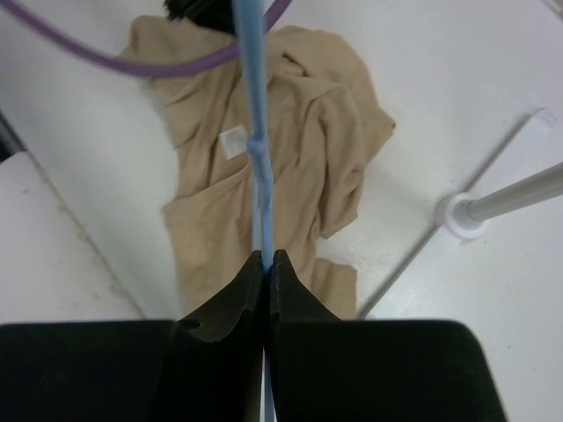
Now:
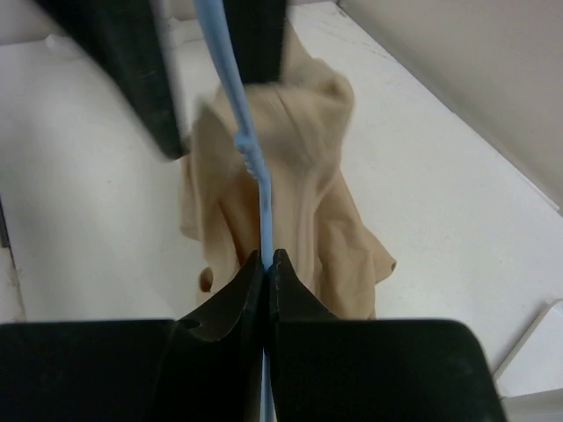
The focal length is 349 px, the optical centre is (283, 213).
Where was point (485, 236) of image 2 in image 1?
[472, 58]
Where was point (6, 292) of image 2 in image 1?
[42, 188]
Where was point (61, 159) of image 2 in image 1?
[35, 55]
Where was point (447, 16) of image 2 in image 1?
out of view
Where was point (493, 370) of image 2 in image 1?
[470, 182]
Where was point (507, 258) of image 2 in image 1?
[493, 76]
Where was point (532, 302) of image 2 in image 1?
[514, 117]
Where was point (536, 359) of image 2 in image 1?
[508, 167]
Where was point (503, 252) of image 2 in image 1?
[490, 71]
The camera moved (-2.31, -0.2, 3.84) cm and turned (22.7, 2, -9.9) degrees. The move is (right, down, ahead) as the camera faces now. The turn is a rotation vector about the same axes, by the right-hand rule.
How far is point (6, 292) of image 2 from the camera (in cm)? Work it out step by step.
In image 1: (42, 188)
Lens distortion: small
With the camera's turn undone = (42, 188) rotated by (-22.7, -2, 9.9) degrees = (13, 285)
Disparity in x = 13 − 6 = 7 px, too small to triangulate
Depth ≈ 35.2 cm
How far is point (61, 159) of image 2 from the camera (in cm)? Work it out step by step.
In image 1: (35, 55)
Lens distortion: small
With the camera's turn undone = (35, 55) rotated by (-22.7, -2, 9.9) degrees = (62, 164)
Disparity in y = 164 − 159 = 5 px, too small to triangulate
Depth ≈ 45.1 cm
